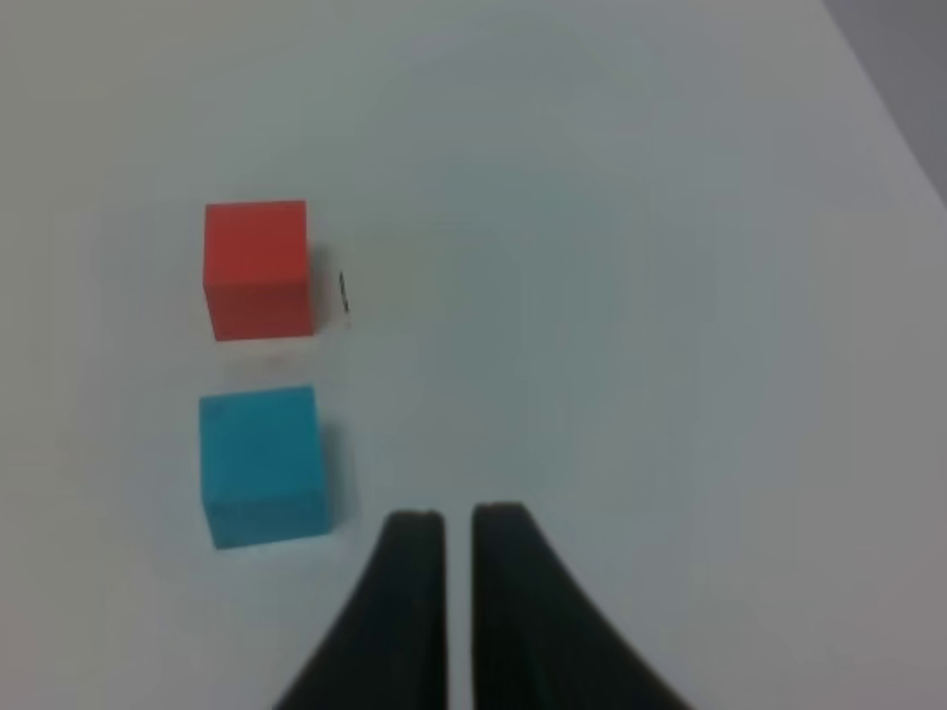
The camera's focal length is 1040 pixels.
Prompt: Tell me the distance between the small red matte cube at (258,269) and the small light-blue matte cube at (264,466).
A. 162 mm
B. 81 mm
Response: B.

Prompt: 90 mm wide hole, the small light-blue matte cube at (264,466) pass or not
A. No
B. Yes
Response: B.

